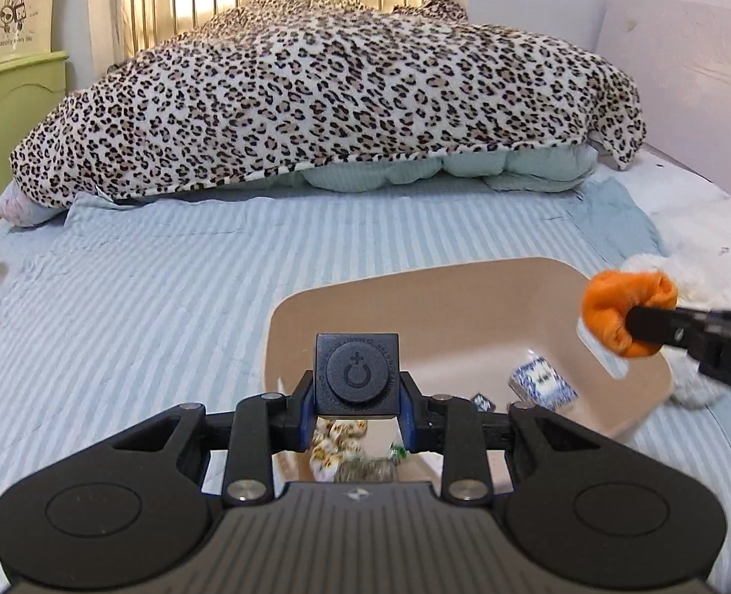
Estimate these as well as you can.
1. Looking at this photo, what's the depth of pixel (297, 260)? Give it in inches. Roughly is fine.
22in or so.
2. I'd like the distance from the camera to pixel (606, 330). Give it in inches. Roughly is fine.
Around 7in.
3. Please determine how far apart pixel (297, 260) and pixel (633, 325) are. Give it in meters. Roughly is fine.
About 0.47m apart.
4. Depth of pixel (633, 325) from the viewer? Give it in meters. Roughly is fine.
It's roughly 0.16m from the lens.
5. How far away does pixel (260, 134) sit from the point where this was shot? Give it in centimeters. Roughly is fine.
Around 66cm.
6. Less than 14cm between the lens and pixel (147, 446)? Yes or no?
yes
